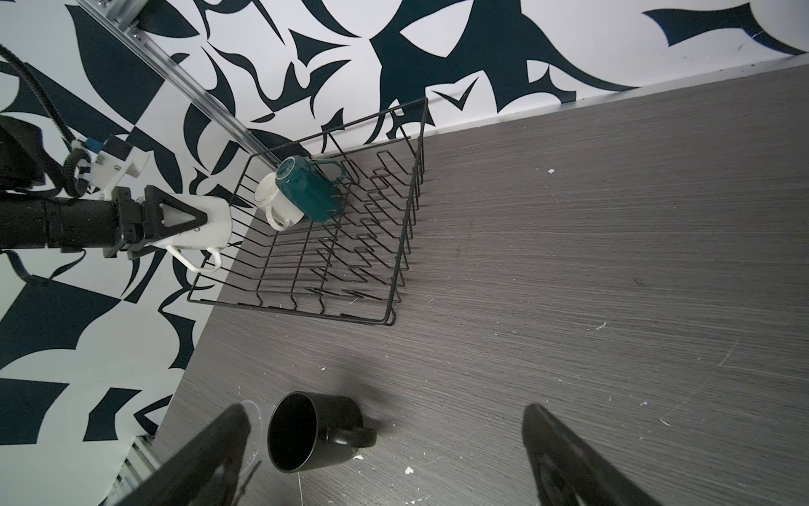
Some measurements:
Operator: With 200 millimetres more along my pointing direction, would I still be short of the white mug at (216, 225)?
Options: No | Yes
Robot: Yes
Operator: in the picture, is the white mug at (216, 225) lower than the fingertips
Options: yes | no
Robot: no
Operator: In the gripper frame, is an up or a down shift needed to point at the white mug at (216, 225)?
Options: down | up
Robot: down
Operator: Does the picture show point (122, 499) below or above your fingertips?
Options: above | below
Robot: below
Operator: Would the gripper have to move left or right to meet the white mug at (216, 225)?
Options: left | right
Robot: left
